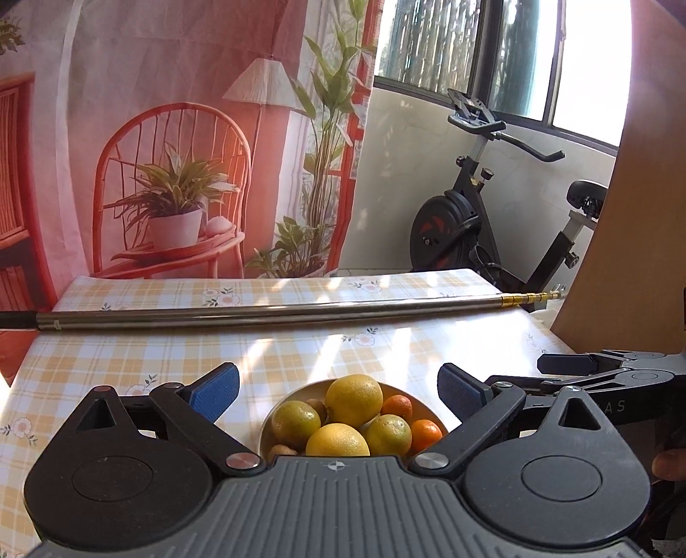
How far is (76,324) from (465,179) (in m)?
1.408

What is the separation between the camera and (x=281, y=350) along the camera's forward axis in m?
0.421

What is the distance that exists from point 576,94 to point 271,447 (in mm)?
1735

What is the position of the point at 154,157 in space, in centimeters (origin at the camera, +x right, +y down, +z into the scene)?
(-37.3, -27.2, 53.7)

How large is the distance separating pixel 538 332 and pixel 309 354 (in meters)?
0.458

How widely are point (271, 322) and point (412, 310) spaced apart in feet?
0.770

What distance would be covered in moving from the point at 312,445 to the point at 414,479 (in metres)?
0.218

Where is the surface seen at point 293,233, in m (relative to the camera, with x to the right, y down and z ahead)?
(-0.138, -0.184, 1.009)

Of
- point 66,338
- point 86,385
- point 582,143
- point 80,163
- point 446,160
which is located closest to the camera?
point 86,385

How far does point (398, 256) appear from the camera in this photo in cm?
179.6

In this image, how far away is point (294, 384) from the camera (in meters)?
0.373

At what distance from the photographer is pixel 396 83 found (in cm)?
137.9

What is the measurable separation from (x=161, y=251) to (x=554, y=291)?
38.29 inches

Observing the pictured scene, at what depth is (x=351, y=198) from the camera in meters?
1.168

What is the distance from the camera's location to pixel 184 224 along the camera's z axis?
669mm

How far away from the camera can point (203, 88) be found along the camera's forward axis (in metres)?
0.541

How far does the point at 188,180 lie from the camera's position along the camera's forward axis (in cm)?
63.1

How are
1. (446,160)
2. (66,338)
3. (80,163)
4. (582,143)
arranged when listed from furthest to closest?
(446,160) → (582,143) → (80,163) → (66,338)

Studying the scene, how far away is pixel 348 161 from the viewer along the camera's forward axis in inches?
41.85

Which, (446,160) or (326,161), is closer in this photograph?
(326,161)

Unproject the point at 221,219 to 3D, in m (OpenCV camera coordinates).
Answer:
(-0.291, -0.181, 0.761)

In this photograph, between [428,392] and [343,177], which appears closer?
[428,392]

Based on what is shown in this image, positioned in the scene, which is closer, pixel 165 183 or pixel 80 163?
pixel 80 163
